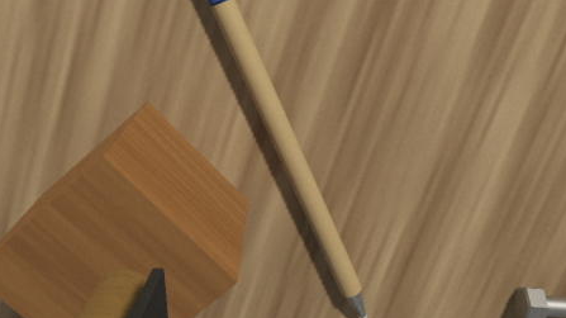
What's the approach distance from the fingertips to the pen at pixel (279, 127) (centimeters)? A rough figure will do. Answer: Looks like 8 centimeters.
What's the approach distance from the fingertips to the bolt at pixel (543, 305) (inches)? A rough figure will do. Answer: About 3 inches, forward only.
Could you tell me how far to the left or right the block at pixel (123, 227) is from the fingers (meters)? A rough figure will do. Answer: From here, 0.06 meters to the left.
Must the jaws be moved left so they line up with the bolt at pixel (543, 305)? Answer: nope
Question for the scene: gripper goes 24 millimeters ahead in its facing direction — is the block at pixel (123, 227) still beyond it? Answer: yep
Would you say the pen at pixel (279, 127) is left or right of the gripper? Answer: Left for the pen at pixel (279, 127).
